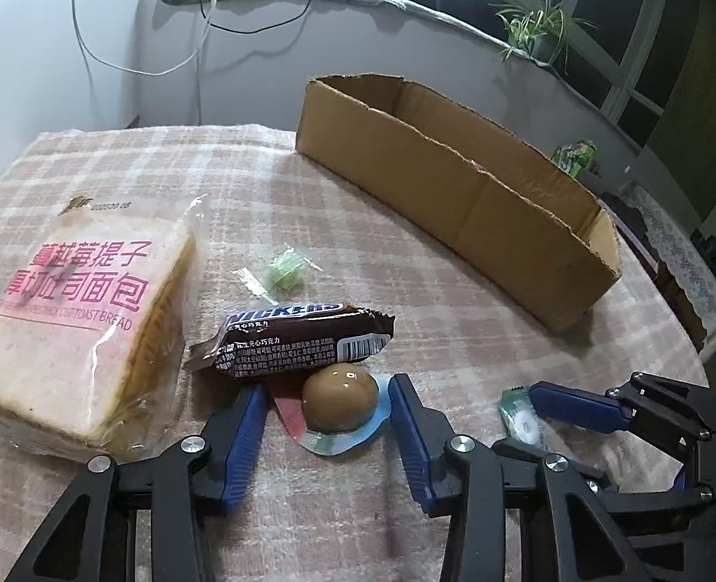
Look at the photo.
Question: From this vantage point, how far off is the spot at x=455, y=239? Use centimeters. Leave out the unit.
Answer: 20.9

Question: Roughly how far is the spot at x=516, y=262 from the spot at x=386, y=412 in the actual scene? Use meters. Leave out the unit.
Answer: 0.129

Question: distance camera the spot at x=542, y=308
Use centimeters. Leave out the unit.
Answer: 19.3

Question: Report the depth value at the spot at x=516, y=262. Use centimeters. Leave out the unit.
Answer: 18.8

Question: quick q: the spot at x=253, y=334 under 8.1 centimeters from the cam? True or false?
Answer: false

